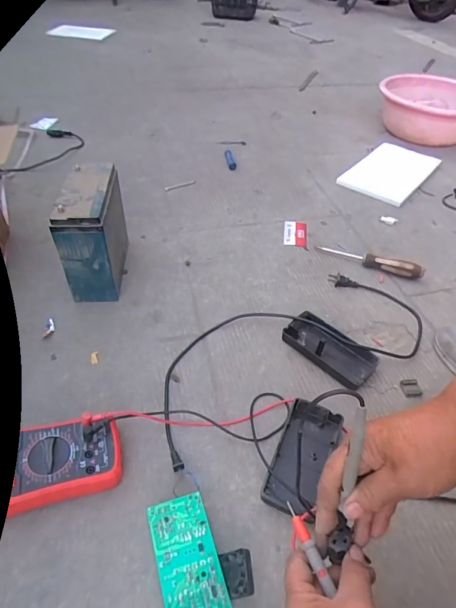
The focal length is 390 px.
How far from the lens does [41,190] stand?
939 millimetres

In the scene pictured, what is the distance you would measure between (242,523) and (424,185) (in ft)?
3.22

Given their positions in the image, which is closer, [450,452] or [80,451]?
[450,452]

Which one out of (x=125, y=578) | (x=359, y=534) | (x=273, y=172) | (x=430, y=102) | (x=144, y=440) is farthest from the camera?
(x=430, y=102)

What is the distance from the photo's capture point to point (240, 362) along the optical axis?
619 mm

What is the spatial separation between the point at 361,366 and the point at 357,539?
324 millimetres

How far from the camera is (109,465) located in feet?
1.50

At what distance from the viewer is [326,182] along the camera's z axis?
1.05 m

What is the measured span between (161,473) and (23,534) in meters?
0.16

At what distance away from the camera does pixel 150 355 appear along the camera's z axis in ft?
2.02

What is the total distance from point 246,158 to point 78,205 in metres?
0.66

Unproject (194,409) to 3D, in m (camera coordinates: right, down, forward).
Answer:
(-0.047, 0.148, 0.554)

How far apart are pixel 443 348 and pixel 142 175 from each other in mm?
808

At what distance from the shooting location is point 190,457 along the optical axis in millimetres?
506

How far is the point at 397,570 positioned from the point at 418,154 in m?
1.13

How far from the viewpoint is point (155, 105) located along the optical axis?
4.421 ft

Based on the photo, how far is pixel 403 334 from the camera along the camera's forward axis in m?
0.68

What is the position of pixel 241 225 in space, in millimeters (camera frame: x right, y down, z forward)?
(30, -176, 885)

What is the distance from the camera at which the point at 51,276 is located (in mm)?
755

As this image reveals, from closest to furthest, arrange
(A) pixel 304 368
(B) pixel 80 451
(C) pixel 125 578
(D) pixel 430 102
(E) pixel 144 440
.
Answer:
(C) pixel 125 578 < (B) pixel 80 451 < (E) pixel 144 440 < (A) pixel 304 368 < (D) pixel 430 102

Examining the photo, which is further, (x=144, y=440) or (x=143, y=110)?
(x=143, y=110)

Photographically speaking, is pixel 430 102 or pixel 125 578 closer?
pixel 125 578

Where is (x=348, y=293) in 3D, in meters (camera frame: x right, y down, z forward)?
(0.229, -0.020, 0.744)
